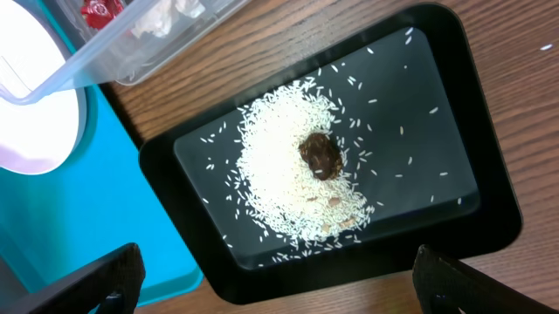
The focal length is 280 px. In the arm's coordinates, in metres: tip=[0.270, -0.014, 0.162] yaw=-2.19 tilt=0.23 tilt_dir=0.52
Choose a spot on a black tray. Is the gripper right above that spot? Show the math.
Black tray: at (470, 228)
Where the gripper would land: (316, 137)
Offset right in the image ≈ 0.133 m
Offset up in the image ≈ -0.071 m
Image right, in the arm's axes = (cos(yaw), sin(yaw)) = (cos(-2.19), sin(-2.19)) = (-0.580, -0.814)
Image up, in the arm's axes = (-sin(yaw), cos(yaw)) = (0.814, -0.580)
Move = offset right × image right + offset up × image up = 0.133 × (-0.580, -0.814) + (-0.071) × (0.814, -0.580) = (-0.135, -0.067) m
Target = tip + move = (0.270, -0.014) + (-0.135, -0.067) = (0.135, -0.081) m
Distance to move = √((-0.135)² + (-0.067)²) = 0.151 m
Lined up (within 0.02 m)? 0.151 ≥ 0.02, so no
